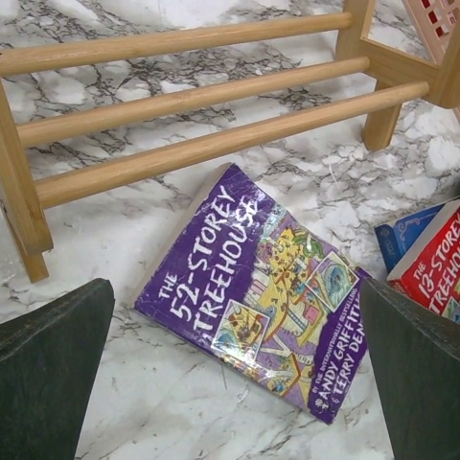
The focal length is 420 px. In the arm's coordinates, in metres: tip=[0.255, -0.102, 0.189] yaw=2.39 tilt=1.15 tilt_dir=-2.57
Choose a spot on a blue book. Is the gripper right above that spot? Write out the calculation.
Blue book: pixel (396, 234)
Going straight down, the gripper lands at: (134, 306)
Offset right in the image ≈ 0.252 m
Offset up in the image ≈ 0.074 m
Image right, in the arm's axes = (cos(yaw), sin(yaw)) = (cos(2.39), sin(2.39)) = (-0.731, 0.683)
Image up, in the arm's axes = (-sin(yaw), cos(yaw)) = (-0.683, -0.731)
Move = offset right × image right + offset up × image up = 0.252 × (-0.731, 0.683) + 0.074 × (-0.683, -0.731) = (-0.235, 0.118) m
Goal = tip + move = (0.255, -0.102) + (-0.235, 0.118) = (0.020, 0.016) m
Length of the move = √((-0.235)² + 0.118²) = 0.263 m
Lined up (within 0.02 m)? 0.263 ≥ 0.02, so no
